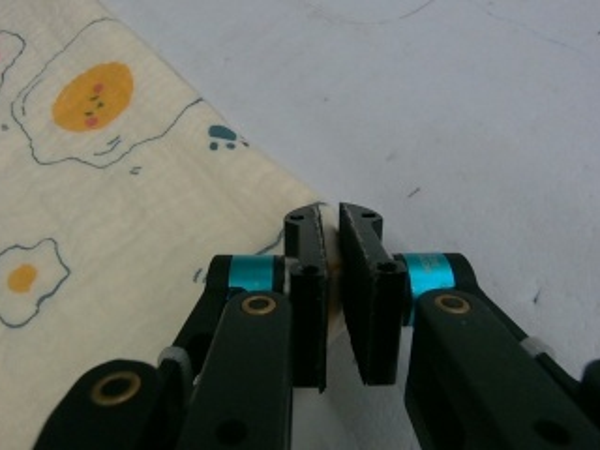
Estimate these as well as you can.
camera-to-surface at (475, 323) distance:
0.065m
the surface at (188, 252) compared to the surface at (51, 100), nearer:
the surface at (188, 252)
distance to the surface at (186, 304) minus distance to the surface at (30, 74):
-0.072m
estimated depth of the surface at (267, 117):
0.147m
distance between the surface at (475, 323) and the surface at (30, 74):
0.216m
